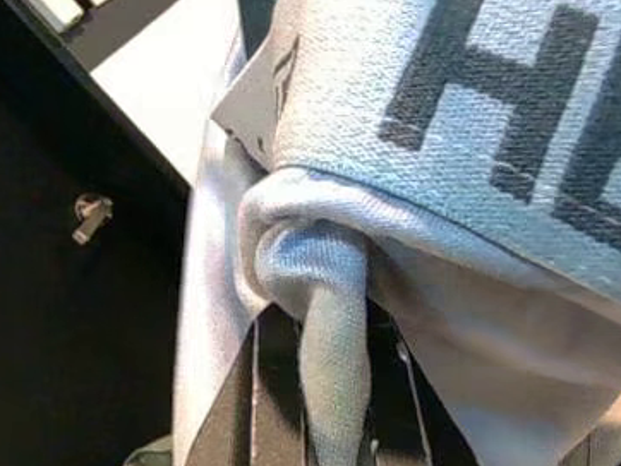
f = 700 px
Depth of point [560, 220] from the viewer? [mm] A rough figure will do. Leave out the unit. 78
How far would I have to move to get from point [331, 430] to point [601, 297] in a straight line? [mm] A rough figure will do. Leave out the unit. 33
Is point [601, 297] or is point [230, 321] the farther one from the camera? point [230, 321]
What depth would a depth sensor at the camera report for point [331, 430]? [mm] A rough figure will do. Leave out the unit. 75
